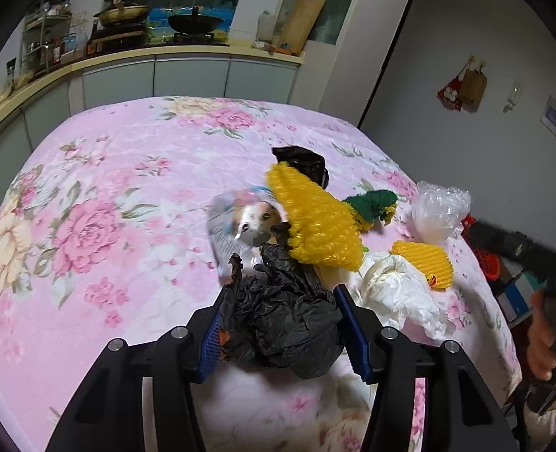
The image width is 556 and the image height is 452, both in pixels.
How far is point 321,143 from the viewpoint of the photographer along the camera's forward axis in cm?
34.5

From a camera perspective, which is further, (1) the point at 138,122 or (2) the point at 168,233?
(1) the point at 138,122

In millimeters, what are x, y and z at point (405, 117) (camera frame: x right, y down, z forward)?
(1289, -1116, 1827)

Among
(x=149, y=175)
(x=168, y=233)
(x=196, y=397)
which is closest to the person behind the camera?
(x=196, y=397)

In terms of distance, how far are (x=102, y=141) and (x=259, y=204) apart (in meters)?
0.257

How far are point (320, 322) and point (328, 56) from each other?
114.7 cm

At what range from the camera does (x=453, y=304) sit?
17.8 centimetres

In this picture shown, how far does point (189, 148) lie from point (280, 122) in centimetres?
17.4

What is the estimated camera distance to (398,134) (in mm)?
1975

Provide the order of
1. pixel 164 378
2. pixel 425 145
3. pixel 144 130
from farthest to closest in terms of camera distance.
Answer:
pixel 425 145
pixel 144 130
pixel 164 378

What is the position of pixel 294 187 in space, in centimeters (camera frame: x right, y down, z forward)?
(0.8, -2.0, 11.5)

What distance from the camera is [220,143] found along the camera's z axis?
27.2cm

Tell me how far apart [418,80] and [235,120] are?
89.40 inches

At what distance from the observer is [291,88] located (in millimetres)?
1112

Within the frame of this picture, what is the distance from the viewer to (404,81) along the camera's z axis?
65.99 inches

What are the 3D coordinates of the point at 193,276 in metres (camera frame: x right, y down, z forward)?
(-0.058, 0.035, 0.145)

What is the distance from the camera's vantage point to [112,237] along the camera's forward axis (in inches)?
5.70

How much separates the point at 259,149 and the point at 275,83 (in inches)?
40.36

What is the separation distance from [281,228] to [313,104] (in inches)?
43.24

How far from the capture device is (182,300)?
131mm

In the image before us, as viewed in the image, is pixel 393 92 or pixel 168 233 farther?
pixel 393 92

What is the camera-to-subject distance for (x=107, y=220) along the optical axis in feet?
0.500

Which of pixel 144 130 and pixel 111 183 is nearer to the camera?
pixel 111 183
